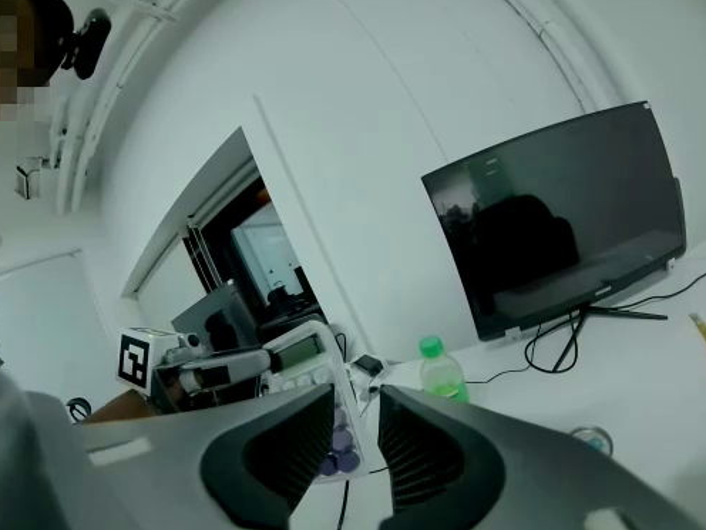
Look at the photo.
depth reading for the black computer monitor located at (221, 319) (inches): 26
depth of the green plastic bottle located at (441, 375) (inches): 10
